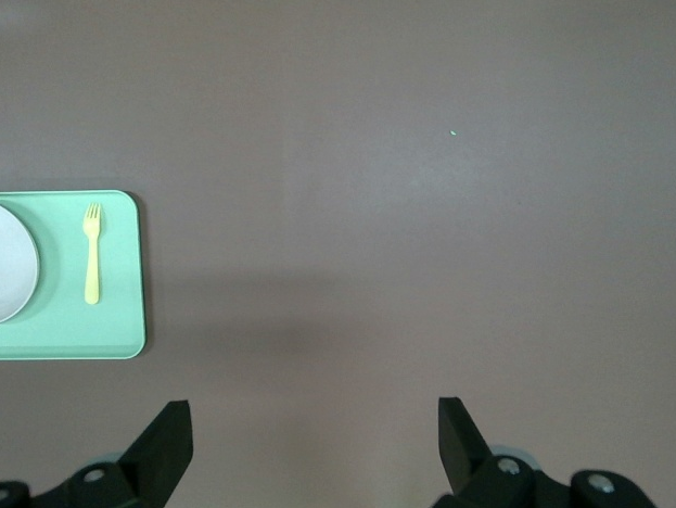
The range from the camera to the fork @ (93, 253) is 65.6 cm.
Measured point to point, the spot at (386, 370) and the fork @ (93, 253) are 49.4 cm apart.
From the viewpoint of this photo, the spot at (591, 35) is 59.1 cm away.
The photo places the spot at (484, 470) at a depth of 10.4 cm.
